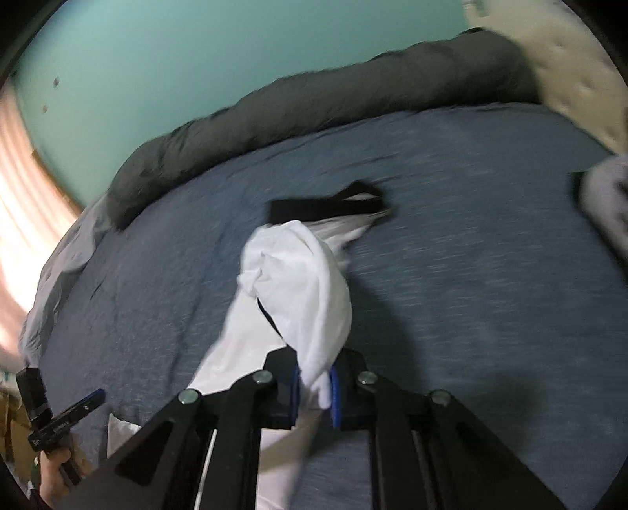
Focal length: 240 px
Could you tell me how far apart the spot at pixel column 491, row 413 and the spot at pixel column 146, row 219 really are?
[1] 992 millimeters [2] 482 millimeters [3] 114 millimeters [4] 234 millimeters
1

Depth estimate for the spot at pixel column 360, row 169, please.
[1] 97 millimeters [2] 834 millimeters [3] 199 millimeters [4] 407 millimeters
4

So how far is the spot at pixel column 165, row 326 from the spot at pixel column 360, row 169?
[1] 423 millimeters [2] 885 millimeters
1

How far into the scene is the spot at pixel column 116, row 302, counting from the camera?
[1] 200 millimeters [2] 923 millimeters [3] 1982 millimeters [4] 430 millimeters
4

